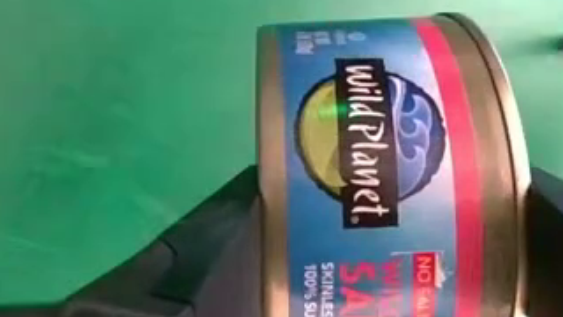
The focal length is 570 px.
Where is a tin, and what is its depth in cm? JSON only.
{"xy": [393, 154], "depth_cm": 9.0}
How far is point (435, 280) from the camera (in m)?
0.088
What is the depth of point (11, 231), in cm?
14.3
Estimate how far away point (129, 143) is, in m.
0.166
